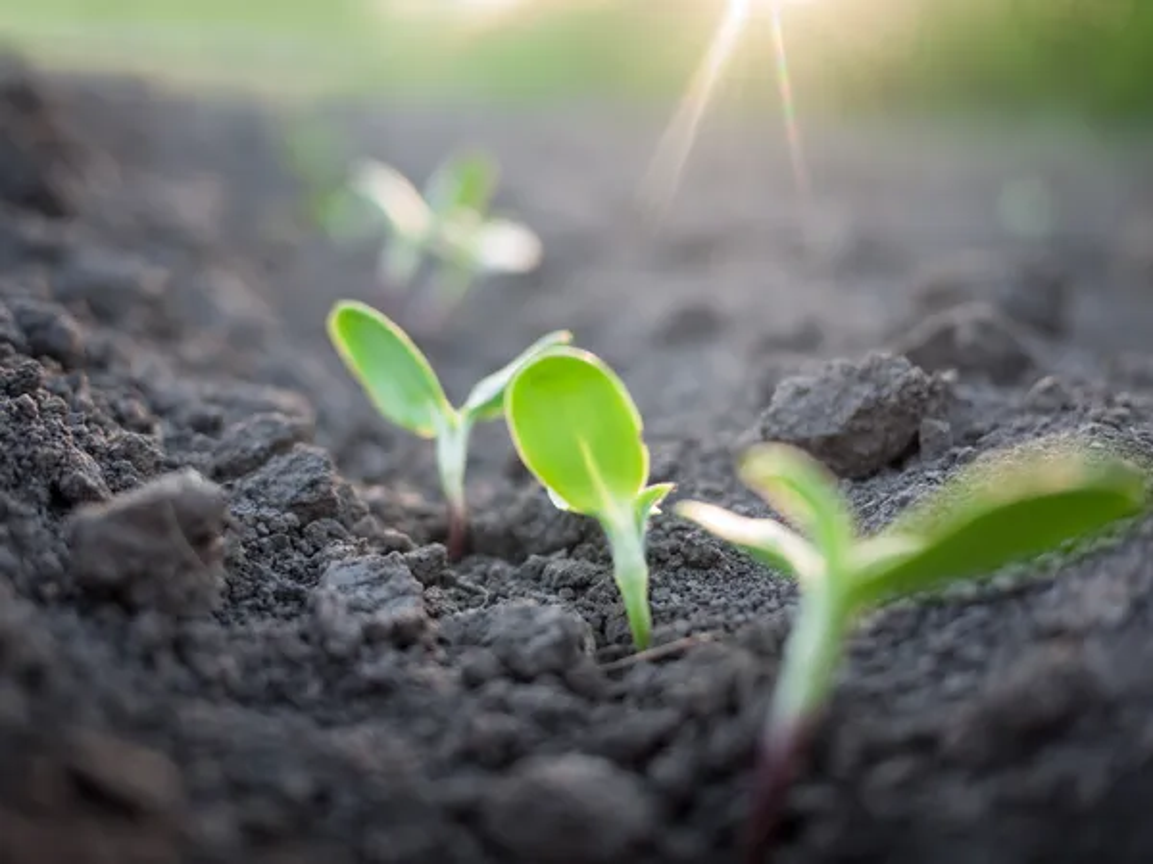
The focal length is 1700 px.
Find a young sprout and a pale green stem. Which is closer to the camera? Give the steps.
Young sprout: pixel (590, 459), depth ~ 26.6 cm
Pale green stem: pixel (809, 655), depth ~ 22.2 cm
Comparison: 22.2 < 26.6
Closer to the camera: pale green stem
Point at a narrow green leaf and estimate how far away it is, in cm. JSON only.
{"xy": [1002, 519], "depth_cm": 22.1}
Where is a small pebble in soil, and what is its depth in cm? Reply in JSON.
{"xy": [850, 413], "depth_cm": 31.4}
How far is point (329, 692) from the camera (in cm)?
25.1
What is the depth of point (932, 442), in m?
0.316
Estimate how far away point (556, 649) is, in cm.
25.6
